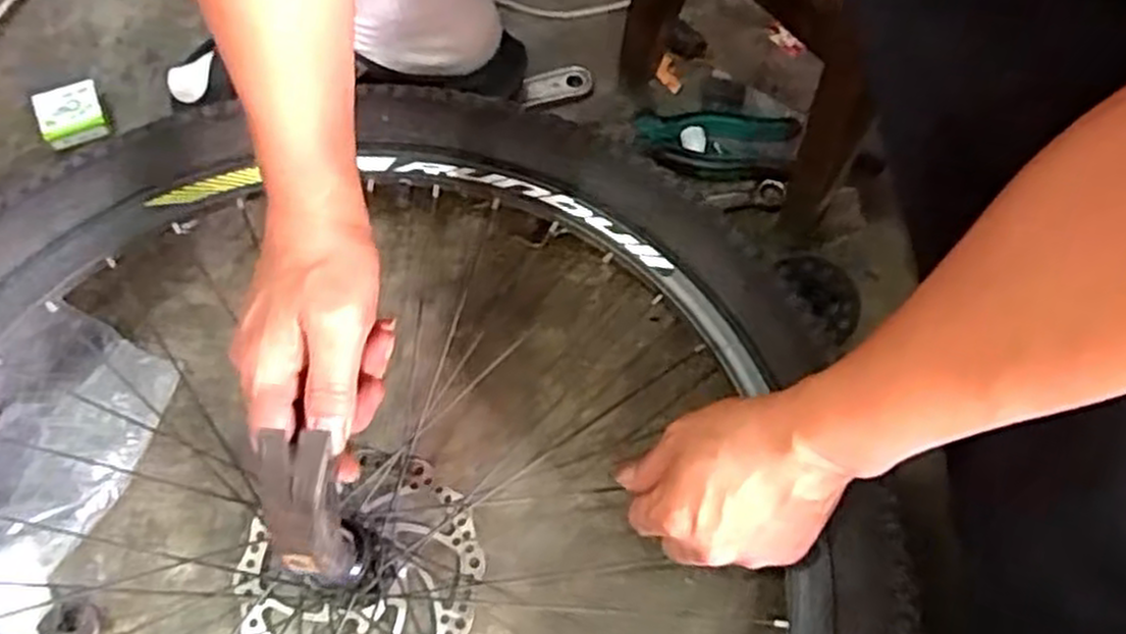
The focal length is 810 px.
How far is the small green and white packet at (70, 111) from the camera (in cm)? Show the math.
Endpoints: (37, 126), (103, 104)
Actual size ≈ 5.5 cm
Size in pixels = √((103 - 37)² + (126 - 104)²) = 70 px
Distance = focal length · actual size / size in pixels = 810 · 5.5 / 70 = 63.6 cm
